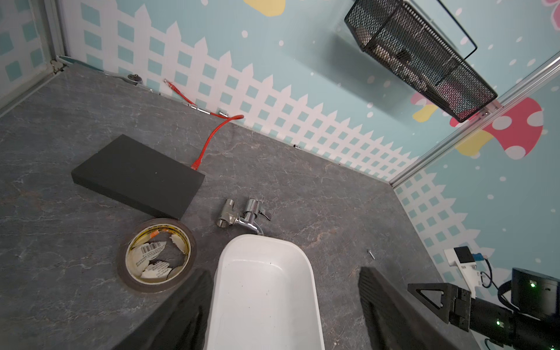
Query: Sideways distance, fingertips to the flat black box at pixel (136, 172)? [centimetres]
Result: 24cm to the left.
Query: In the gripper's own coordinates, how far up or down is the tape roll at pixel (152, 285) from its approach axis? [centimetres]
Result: 16cm down.
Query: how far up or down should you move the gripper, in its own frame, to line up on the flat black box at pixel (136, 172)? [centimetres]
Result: 6cm down.
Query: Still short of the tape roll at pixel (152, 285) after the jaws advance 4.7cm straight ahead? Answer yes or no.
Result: Yes.
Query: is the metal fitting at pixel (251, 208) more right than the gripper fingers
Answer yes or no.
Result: No.
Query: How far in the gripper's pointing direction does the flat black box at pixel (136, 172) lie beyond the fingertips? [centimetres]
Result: ~23cm.
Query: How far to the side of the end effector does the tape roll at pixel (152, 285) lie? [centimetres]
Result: 17cm to the left.
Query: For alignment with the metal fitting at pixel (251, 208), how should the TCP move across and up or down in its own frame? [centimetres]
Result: 6cm to the left and 16cm down.
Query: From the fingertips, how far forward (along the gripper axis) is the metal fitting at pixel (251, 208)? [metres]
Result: ~0.26m.
